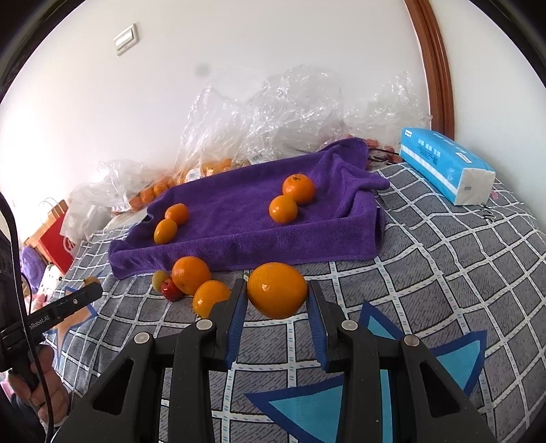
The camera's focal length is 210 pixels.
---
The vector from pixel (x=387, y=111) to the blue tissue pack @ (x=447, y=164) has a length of 0.231 meters.
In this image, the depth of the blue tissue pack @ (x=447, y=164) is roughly 0.187 meters.
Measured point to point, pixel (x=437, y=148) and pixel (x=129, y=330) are 0.431 meters apart.
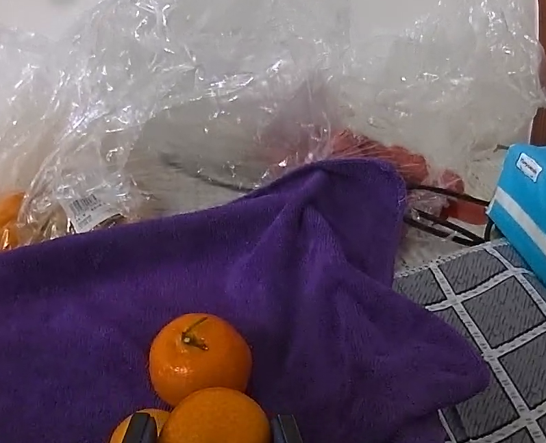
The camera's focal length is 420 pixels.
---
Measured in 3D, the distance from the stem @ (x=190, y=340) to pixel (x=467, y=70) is 0.303 meters.
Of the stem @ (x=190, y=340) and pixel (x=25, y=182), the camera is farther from pixel (x=25, y=182).
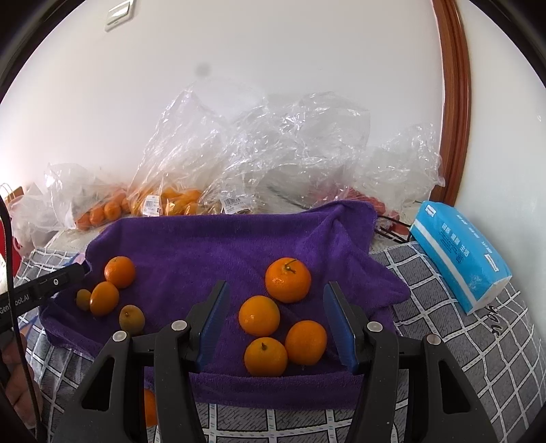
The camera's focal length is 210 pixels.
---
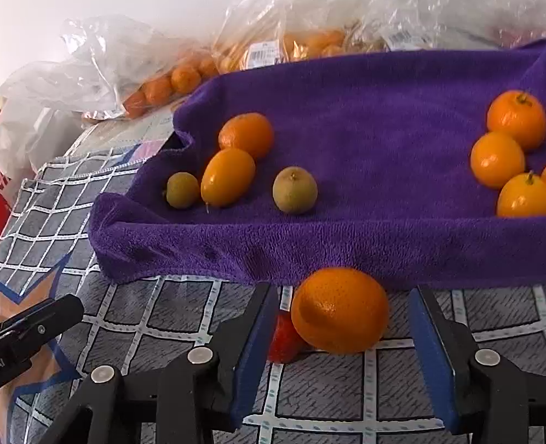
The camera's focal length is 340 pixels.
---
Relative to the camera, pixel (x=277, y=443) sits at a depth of 0.118 meters.
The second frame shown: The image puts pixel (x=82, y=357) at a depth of 0.192 meters.
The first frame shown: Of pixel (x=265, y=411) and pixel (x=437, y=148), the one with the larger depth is pixel (x=437, y=148).
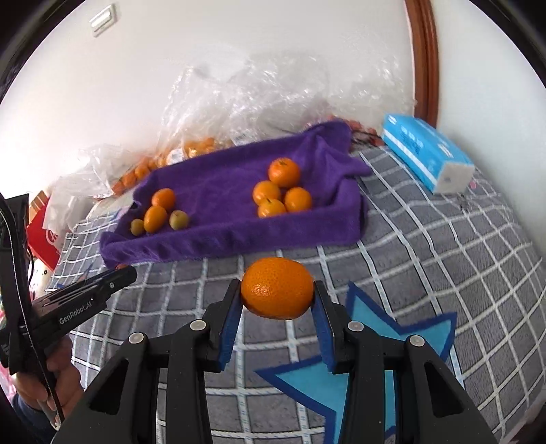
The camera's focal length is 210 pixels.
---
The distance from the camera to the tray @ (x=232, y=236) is 0.210 meters.
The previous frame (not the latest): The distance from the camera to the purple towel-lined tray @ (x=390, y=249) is 0.136 meters.
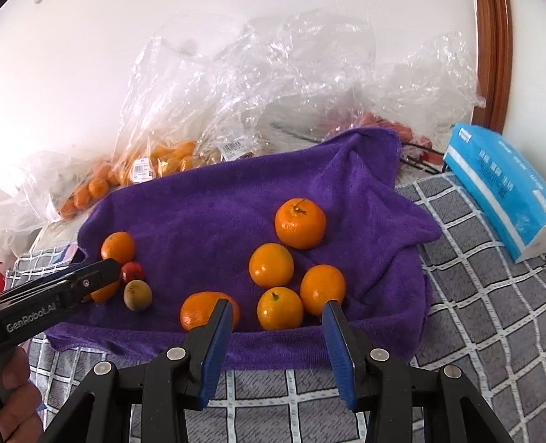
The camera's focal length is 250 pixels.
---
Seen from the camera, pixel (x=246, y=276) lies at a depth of 0.205 meters.
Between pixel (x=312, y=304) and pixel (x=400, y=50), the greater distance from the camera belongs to pixel (x=400, y=50).
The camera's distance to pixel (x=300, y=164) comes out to 0.276 meters.
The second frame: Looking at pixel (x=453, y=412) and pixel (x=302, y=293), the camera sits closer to pixel (x=453, y=412).
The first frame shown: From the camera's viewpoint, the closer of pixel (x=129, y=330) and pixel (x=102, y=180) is pixel (x=129, y=330).
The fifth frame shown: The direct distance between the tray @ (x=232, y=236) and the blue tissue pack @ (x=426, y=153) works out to 0.269 meters.
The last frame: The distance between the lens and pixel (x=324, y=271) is 0.162 meters.
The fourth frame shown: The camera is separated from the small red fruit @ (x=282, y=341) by 0.137 meters.
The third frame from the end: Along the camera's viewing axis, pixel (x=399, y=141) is 0.218 meters out.
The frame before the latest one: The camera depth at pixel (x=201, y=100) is 0.370 meters.
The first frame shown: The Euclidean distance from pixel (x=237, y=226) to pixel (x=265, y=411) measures 0.218 meters.
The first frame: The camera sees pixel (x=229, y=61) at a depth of 0.370 meters.
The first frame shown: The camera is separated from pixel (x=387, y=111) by 0.344 meters.
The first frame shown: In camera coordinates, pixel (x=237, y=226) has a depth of 0.272 meters.
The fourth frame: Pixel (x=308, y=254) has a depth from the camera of 0.151 meters.
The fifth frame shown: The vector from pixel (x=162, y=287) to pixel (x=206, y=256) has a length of 0.065 meters.
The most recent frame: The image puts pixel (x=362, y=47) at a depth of 0.193 meters.
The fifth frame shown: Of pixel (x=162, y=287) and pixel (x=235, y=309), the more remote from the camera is pixel (x=162, y=287).
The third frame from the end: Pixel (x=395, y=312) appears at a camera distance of 0.145 meters.
